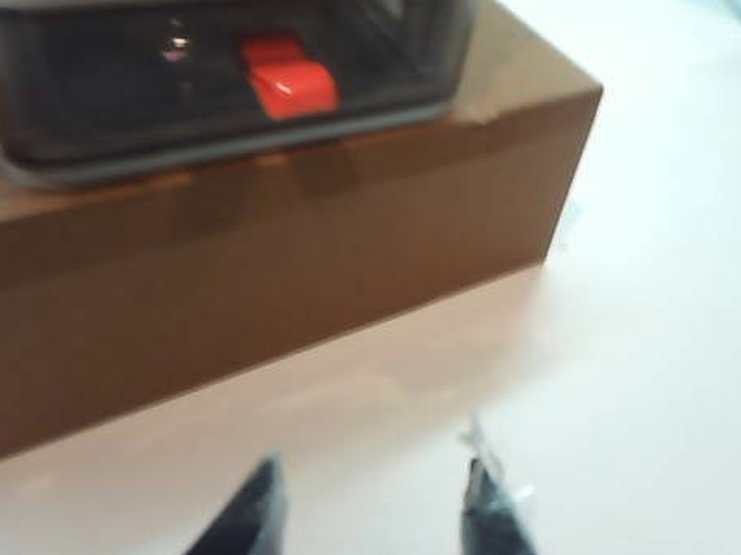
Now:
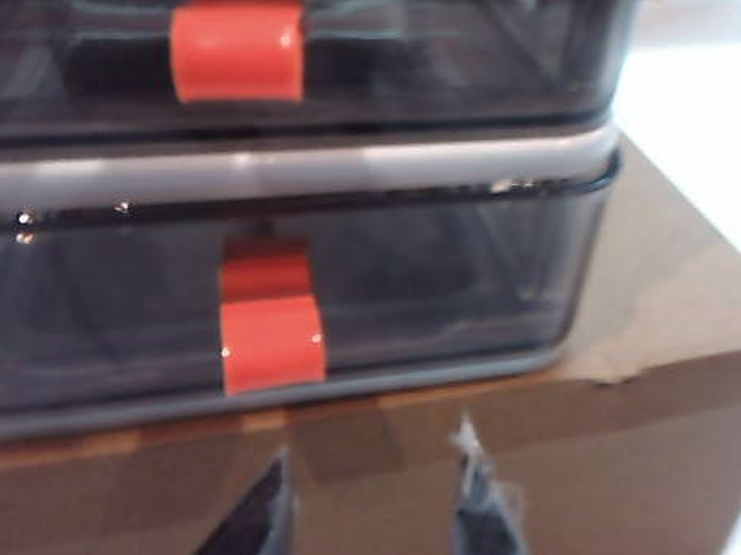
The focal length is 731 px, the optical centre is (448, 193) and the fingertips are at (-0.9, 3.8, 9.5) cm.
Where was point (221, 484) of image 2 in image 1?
[247, 204]
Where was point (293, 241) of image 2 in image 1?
[283, 29]
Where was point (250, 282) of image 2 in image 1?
[266, 55]
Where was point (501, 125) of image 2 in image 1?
out of view
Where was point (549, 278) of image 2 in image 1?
[444, 52]
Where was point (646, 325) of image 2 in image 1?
[498, 89]
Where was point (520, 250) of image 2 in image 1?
[417, 39]
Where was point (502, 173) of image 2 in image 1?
out of view
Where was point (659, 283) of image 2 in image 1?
[501, 64]
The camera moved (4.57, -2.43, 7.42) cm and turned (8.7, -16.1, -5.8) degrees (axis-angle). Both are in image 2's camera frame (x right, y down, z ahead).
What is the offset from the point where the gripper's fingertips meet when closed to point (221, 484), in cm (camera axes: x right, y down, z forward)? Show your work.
In image 1: (247, 204)
Lens distortion: small
Without the rotation = (247, 204) rotated by (-8.7, 16.1, 5.8) degrees = (451, 305)
Shift in x = 451 - 221 = 230 px
Pixels from centre = 451 - 448 = 3 px
Depth = (focal length · move right - pixels from centre · move ahead) / shift = (731 · 4.57 - 3 · 7.42) / 230 = (3340.67 - 22.26) / 230 = 3318.41 / 230 = 14.4 cm
Right of the camera = (x - centre x) · depth / focal length = (221 - 448) · 14.4 / 731 = -4.5 cm
Down from the camera = (y - centre y) · depth / focal length = (484 - 193) · 14.4 / 731 = 5.7 cm
From the fingertips = (right, down, depth) - fingertips = (-4.5, 5.7, 14.4) - (-0.9, 3.8, 9.5) = (-3.6, 1.9, 4.9) cm
Between the fingers? no
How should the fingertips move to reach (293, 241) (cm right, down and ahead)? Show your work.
In image 1: (283, 29)
Lens distortion: small
Without the rotation = (283, 29) rotated by (-8.7, 16.1, 5.8) degrees = (504, 140)
Shift in x = 504 - 293 = 211 px
Pixels from centre = 504 - 448 = 56 px
Depth = (focal length · move right - pixels from centre · move ahead) / shift = (731 · 4.57 - 56 · 7.42) / 211 = (3340.67 - 415.52) / 211 = 2925.15 / 211 = 13.9 cm
Right of the camera = (x - centre x) · depth / focal length = (293 - 448) · 13.9 / 731 = -2.9 cm
Down from the camera = (y - centre y) · depth / focal length = (241 - 193) · 13.9 / 731 = 0.9 cm
From the fingertips = (right, down, depth) - fingertips = (-2.9, 0.9, 13.9) - (-0.9, 3.8, 9.5) = (-2.0, -2.9, 4.4) cm
Between the fingers? no
